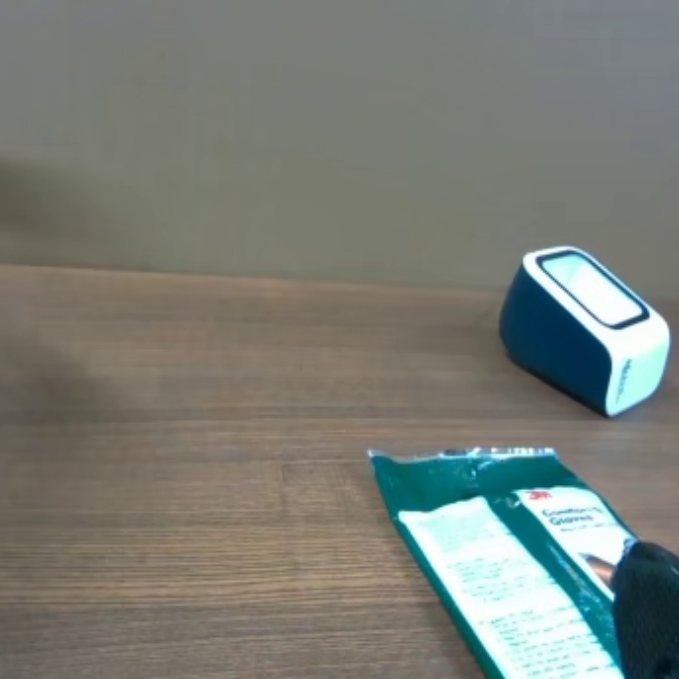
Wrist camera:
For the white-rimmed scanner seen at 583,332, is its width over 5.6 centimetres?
yes
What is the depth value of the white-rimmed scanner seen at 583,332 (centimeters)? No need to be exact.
47 centimetres
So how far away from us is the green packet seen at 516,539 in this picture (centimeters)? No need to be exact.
33 centimetres
